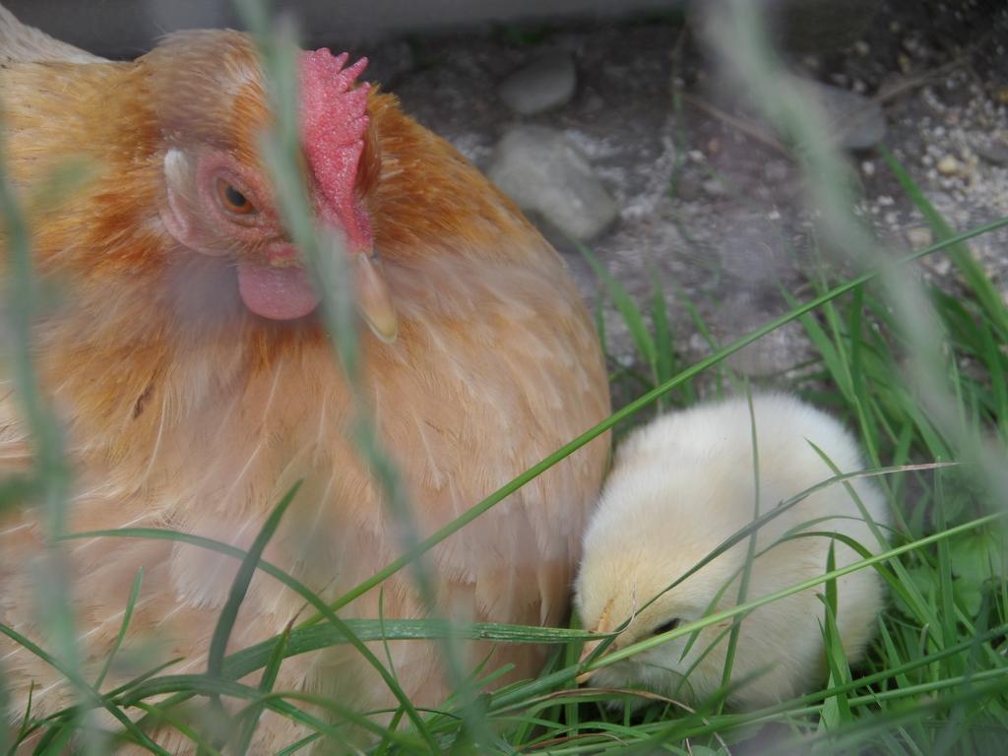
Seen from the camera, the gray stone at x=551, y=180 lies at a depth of 0.448 m.
